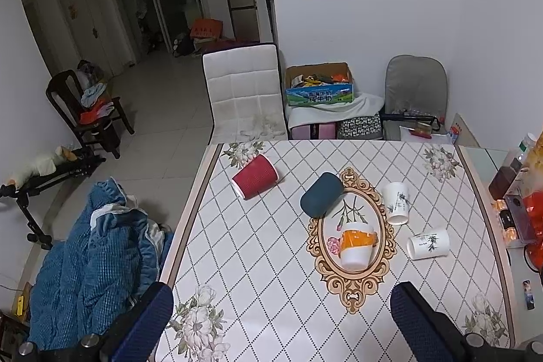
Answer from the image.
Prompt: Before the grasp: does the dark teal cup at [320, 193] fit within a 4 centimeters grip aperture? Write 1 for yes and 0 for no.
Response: 0

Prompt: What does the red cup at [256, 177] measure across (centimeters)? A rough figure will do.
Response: roughly 12 centimeters

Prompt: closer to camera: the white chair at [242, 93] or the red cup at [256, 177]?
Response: the red cup

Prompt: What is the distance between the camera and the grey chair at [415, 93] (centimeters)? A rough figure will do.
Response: roughly 131 centimeters

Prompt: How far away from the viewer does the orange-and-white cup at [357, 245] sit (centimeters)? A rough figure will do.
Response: roughly 54 centimeters

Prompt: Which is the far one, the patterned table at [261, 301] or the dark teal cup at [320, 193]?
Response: the dark teal cup

